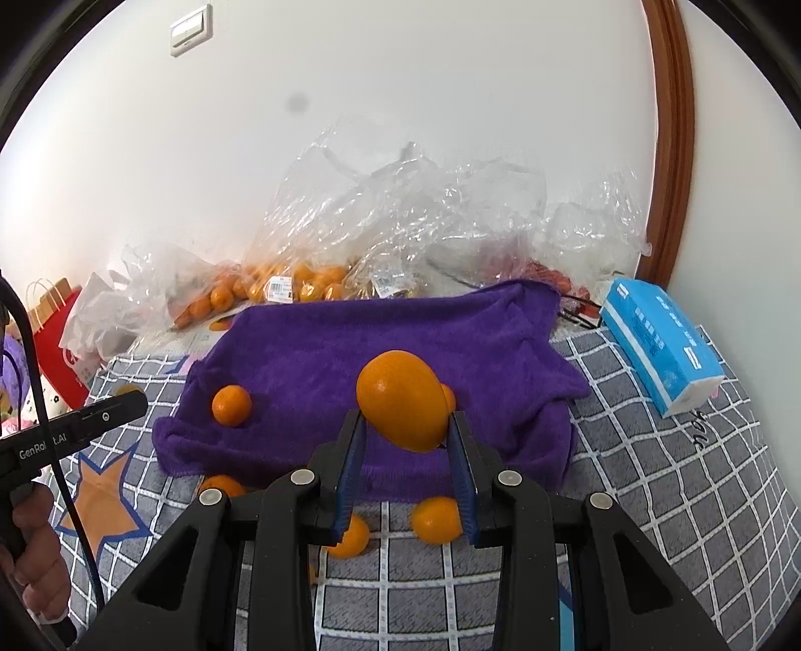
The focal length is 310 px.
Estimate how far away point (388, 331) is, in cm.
34.8
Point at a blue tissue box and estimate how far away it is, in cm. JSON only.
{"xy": [669, 360], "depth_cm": 20.7}
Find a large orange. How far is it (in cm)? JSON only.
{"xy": [399, 394], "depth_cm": 10.6}
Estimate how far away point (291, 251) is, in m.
0.404
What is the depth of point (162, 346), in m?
0.371
